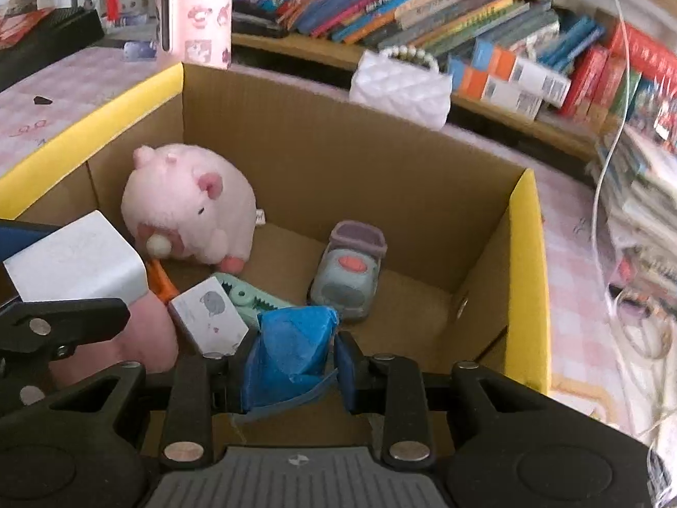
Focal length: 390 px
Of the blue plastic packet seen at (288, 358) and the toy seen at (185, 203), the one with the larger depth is the toy.
